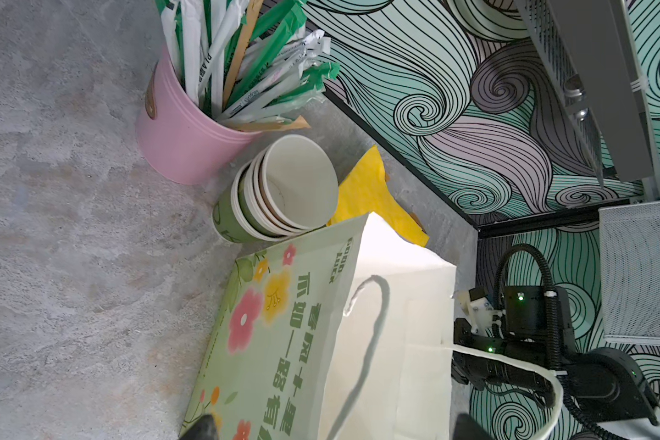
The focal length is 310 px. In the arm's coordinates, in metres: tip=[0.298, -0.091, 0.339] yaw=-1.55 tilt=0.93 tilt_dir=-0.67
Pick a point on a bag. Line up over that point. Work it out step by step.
Bag: pixel (282, 365)
Going straight down, the gripper lands at: (141, 346)
Offset right in the picture ≈ 0.063 m
Offset up in the picture ≈ -0.004 m
Picture right, in the arm's axes = (cos(yaw), sin(yaw)) = (cos(-1.55), sin(-1.55)) = (0.021, -1.000)
Picture up, in the arm's axes = (-sin(yaw), cos(yaw)) = (1.000, 0.021)
Move = offset right · picture right + offset up · picture up = 0.063 · (0.021, -1.000) + (-0.004) · (1.000, 0.021) = (-0.003, -0.063) m
Target = tip + move = (0.298, -0.091) + (-0.003, -0.063) = (0.295, -0.154) m
Length of the move = √((-0.003)² + (-0.063)²) = 0.063 m
Already lined up (within 0.02 m)? 0.063 ≥ 0.02, so no
